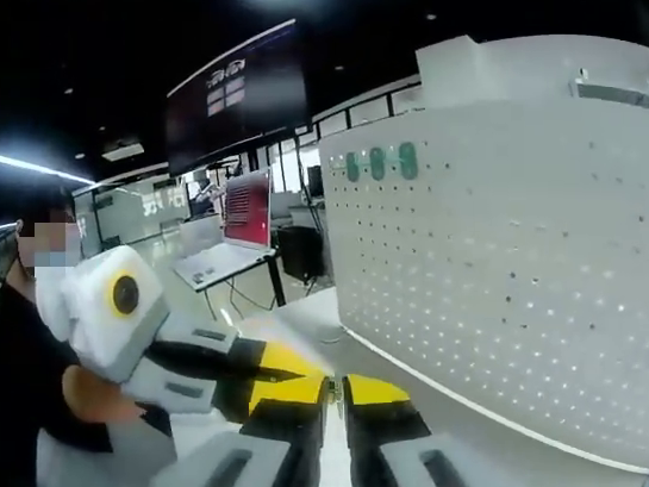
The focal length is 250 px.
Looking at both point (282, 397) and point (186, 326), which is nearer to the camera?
point (282, 397)

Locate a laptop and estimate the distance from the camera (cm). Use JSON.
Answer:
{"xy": [238, 220], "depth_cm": 83.7}

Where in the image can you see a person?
[18,357]

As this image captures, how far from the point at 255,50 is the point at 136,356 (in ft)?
2.45

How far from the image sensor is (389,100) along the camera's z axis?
11.768 feet

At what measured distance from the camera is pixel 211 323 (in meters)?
0.16

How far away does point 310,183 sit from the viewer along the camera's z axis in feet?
9.45

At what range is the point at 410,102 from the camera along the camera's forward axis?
3276mm

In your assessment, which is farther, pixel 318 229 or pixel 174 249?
pixel 174 249

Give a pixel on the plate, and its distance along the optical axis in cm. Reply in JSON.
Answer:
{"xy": [518, 286], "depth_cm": 18.8}

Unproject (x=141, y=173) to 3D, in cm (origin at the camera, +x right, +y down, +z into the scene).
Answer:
(-410.8, -163.0, 439.5)

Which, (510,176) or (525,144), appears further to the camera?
(510,176)

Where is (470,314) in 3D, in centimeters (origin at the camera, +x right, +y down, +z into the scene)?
(16.6, 7.9, 24.3)

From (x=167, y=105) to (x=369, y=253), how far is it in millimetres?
954

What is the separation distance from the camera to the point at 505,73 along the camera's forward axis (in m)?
1.59

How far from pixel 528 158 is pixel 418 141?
12.6cm

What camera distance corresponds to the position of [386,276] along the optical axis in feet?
1.16

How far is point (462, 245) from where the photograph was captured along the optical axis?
238 mm

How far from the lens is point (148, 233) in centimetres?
465.3

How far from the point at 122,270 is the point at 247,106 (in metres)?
0.63
